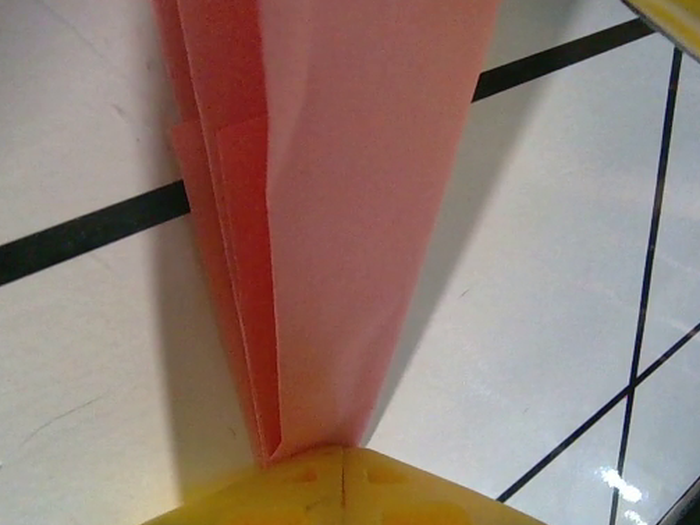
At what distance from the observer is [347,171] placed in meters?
0.07

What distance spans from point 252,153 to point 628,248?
105mm

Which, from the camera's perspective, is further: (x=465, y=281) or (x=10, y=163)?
(x=465, y=281)

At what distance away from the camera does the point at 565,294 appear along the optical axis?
0.12 meters

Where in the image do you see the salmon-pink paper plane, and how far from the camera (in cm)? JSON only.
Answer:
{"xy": [343, 145], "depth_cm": 7.0}

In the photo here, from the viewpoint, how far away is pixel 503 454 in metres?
0.13

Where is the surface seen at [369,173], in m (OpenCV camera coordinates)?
(0.003, -0.012, 0.074)

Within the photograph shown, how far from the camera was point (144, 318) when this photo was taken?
6.5cm

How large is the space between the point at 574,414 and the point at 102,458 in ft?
0.39

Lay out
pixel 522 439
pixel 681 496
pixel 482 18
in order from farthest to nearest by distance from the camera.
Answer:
1. pixel 681 496
2. pixel 522 439
3. pixel 482 18

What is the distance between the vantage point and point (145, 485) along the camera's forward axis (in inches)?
2.84

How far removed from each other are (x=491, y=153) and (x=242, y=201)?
0.05 m

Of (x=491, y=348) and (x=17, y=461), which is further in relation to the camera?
(x=491, y=348)

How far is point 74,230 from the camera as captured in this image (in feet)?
0.19

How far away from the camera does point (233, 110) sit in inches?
2.36

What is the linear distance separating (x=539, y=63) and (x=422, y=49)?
0.101ft

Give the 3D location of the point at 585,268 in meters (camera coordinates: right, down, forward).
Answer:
(0.052, 0.001, 0.124)

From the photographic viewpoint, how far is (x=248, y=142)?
62 mm
